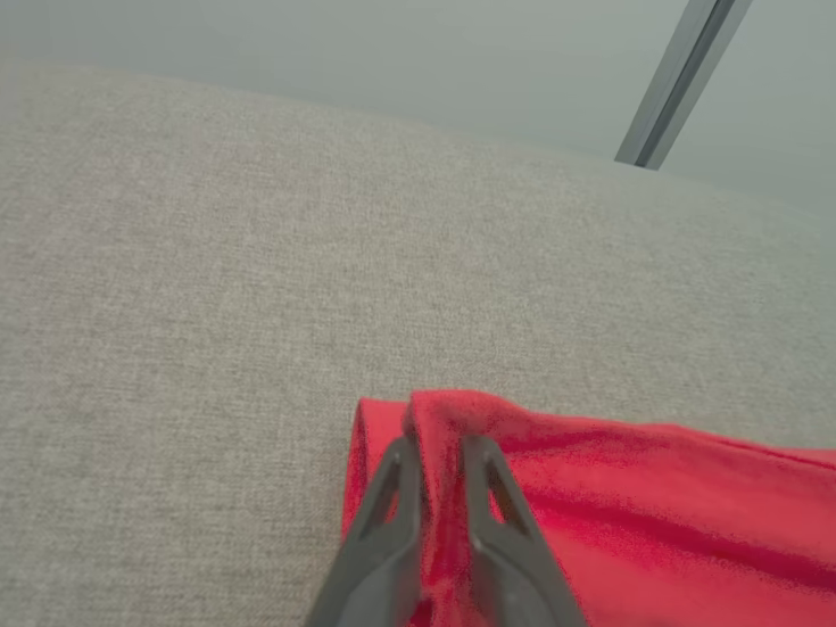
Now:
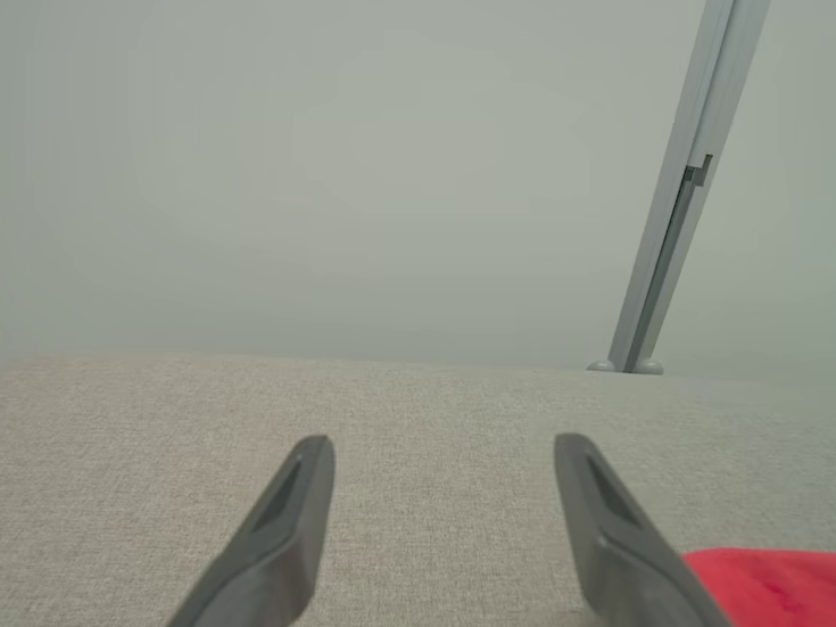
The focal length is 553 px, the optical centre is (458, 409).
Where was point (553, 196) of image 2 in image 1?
out of view
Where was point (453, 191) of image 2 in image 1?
out of view
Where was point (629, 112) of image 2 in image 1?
out of view
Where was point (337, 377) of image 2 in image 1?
[308, 115]
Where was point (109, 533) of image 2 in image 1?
out of view
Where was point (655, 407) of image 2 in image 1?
[695, 207]
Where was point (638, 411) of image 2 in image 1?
[676, 208]
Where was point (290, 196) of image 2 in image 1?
out of view
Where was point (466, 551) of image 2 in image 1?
[482, 338]
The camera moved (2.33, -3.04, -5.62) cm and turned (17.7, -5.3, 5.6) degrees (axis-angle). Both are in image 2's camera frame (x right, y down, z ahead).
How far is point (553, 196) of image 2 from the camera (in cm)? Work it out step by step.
Same point in image 1: out of view, so can't triangulate
Depth: about 65.4 cm
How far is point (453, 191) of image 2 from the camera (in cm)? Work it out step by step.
Same point in image 1: out of view, so can't triangulate
Depth: about 64.1 cm
